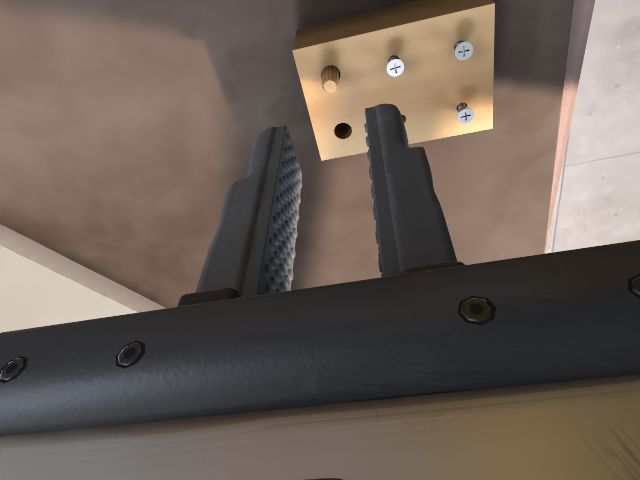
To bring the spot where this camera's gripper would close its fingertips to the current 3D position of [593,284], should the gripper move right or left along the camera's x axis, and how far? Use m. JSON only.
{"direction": "right", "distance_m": 0.031}

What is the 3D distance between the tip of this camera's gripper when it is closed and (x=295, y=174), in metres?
0.018

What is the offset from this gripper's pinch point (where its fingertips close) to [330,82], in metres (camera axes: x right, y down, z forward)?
(0.001, -0.039, 0.054)

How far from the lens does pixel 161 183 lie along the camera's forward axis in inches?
11.66

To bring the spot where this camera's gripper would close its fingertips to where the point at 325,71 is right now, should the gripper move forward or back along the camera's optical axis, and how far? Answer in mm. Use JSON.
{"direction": "forward", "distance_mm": 60}

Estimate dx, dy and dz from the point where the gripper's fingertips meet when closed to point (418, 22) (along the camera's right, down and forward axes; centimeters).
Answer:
(3.9, -6.4, 4.9)

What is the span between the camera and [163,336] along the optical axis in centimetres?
6.9

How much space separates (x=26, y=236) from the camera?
0.330 metres

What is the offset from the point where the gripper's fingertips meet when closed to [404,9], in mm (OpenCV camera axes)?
(36, -78, 65)

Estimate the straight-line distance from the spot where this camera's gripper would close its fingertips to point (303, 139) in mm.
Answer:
127

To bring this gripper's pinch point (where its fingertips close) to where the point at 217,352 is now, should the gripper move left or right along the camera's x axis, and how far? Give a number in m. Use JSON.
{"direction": "left", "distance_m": 0.018}

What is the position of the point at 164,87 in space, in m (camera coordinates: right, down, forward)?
(-0.087, -0.086, 0.253)

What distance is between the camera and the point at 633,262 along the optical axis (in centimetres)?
5.9

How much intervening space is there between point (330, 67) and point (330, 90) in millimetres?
14

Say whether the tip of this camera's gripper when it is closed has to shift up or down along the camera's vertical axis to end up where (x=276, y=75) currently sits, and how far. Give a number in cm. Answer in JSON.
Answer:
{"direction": "up", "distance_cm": 5.8}

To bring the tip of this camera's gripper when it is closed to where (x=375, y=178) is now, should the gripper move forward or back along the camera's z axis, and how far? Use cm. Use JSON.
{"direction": "back", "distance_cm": 3.9}

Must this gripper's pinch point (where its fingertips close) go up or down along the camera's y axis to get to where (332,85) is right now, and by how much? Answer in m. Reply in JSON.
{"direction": "up", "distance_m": 0.038}

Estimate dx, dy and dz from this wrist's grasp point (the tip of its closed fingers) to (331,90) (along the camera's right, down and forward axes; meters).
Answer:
(0.001, -0.036, 0.056)
